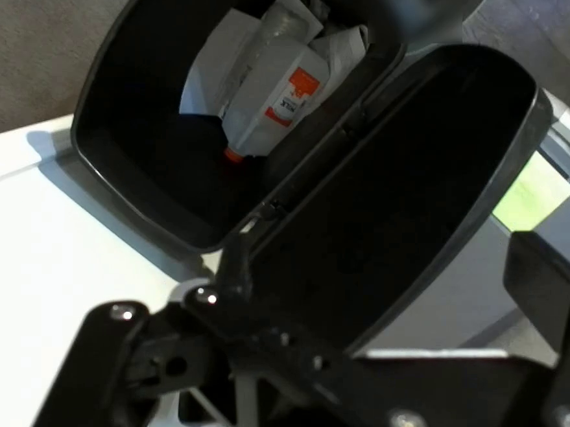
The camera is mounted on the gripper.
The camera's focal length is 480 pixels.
The range from the camera to the spot at x=11, y=174 is 0.575m.
The camera sees the hinge near x=314, y=165 at a depth of 0.569m.
Between the milk jug near x=274, y=100 and the spot at x=93, y=40, the more distant from the lens is the spot at x=93, y=40.
The spot at x=564, y=296 lies at roughly 0.128m from the camera.
